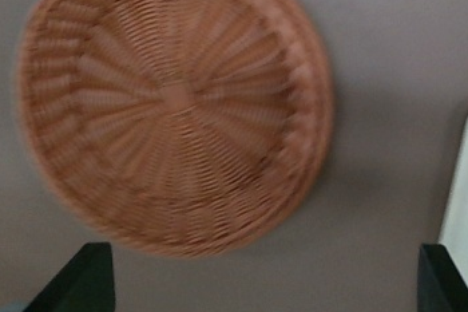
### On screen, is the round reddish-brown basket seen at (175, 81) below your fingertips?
no

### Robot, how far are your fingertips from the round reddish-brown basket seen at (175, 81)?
363mm

